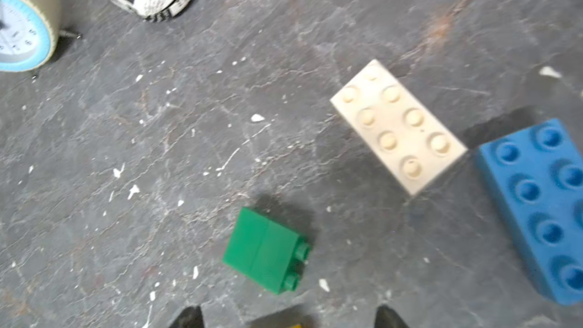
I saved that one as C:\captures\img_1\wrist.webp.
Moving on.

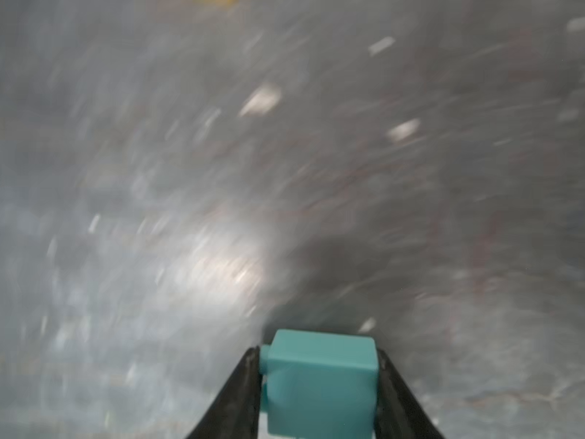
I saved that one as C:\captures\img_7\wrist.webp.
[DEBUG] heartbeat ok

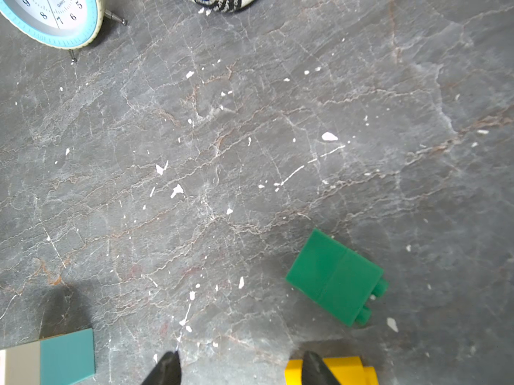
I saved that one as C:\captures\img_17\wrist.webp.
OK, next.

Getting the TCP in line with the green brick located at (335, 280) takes 0.046 meters right and 0.006 meters up.
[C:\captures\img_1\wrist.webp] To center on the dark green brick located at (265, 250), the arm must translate left.
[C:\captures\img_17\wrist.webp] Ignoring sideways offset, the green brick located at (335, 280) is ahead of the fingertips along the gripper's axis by 0.039 meters.
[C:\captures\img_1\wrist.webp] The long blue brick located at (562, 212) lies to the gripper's right.
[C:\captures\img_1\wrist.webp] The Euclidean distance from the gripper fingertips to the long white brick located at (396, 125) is 0.098 meters.
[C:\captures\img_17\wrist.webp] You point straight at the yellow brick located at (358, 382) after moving 0.054 meters right and 0.028 meters down.
